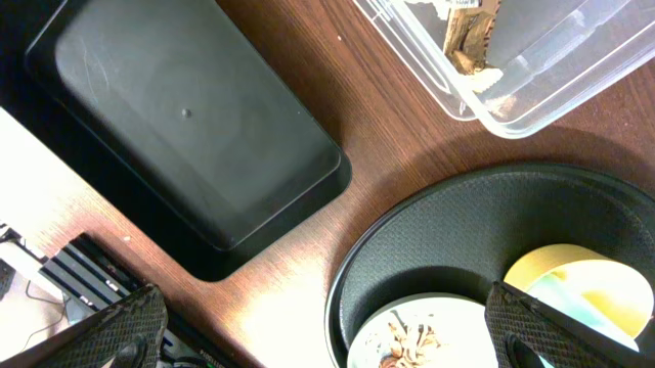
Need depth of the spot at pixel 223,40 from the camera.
That's 27.4 centimeters.
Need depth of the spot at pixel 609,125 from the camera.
That's 28.6 centimeters.
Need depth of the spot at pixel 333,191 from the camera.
That's 30.1 centimeters.
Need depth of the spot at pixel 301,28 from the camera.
That's 26.8 centimeters.
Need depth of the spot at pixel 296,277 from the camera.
That's 35.7 centimeters.
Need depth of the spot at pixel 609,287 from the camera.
That's 29.9 centimeters.
